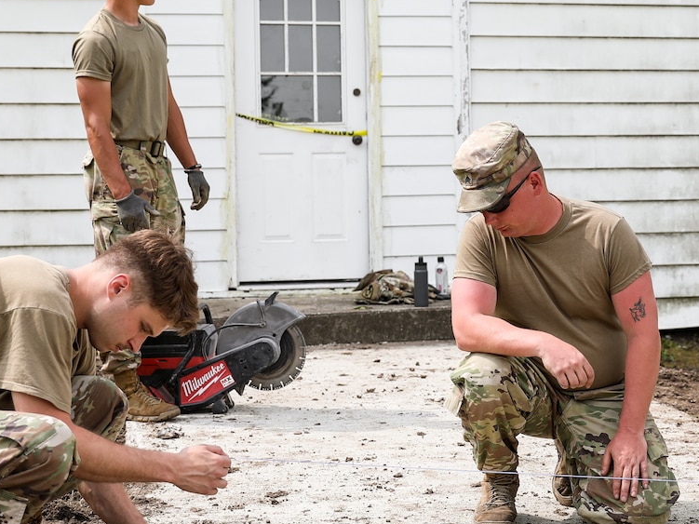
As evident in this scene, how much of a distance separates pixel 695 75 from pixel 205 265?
3562 mm

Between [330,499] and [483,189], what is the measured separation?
1.40 m

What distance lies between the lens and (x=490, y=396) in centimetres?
383

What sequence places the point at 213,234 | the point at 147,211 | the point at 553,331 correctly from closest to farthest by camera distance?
1. the point at 553,331
2. the point at 147,211
3. the point at 213,234

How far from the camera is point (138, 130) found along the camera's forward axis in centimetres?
561

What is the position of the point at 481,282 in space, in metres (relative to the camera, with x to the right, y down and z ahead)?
(0.42, 0.06, 3.91)

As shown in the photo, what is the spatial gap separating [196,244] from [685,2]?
3686mm

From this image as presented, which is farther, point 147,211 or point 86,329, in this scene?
point 147,211

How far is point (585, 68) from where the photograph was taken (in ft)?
27.0

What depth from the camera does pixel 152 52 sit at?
18.5 ft

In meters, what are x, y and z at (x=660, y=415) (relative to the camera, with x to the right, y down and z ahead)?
(1.48, 0.73, 5.84)

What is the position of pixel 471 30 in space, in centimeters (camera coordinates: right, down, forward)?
(81, -154, 809)

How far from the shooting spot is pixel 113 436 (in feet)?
12.0

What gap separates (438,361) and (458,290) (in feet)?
10.4

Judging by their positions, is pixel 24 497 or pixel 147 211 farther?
pixel 147 211

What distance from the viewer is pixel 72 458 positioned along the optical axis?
300cm

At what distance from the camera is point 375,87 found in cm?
806

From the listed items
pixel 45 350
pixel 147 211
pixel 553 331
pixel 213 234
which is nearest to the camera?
pixel 45 350

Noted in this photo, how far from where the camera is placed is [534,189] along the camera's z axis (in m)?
3.73

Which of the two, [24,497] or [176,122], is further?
[176,122]

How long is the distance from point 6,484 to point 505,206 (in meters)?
1.60

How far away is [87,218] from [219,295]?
0.94 m

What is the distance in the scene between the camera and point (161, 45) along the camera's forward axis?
576 centimetres
